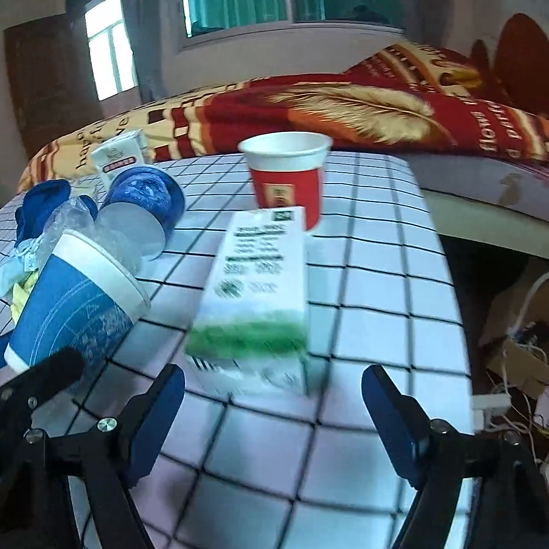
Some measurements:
Q1. Of the red paper cup near [285, 164] and the white carton near [247, 336], which lies nearer to the camera?
A1. Between the red paper cup near [285, 164] and the white carton near [247, 336], the lens is nearest to the white carton.

Q2. How wide must the gripper open to fit around the white carton near [247, 336]?
A2. Width-wise, the white carton near [247, 336] comes in at 2.0 inches.

Q3. What distance is there between the white carton near [247, 336] and the red paper cup near [285, 164]?
A3. Taking depth into account, the white carton near [247, 336] and the red paper cup near [285, 164] are 4.9 inches apart.

